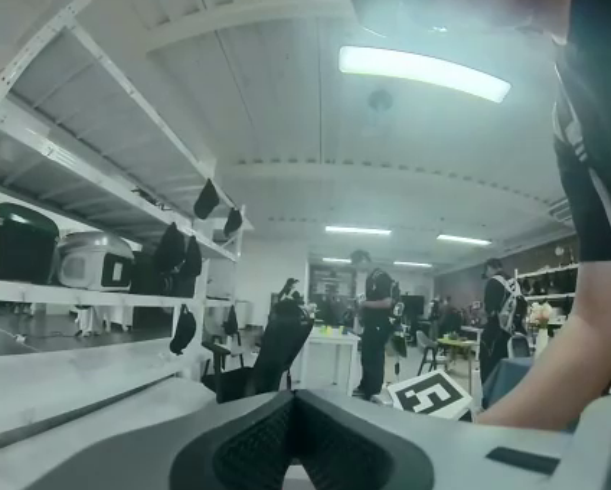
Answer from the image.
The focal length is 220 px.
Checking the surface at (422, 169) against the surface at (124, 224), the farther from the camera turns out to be the surface at (422, 169).
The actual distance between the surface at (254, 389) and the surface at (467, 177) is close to 3.54 metres.
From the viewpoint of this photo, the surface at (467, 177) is 2.70 metres away.
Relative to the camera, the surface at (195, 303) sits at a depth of 1.28 metres.
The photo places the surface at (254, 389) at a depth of 1.13 metres.
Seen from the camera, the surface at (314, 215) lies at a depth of 4.45 metres.
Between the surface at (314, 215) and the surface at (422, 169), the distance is 2.21 metres.
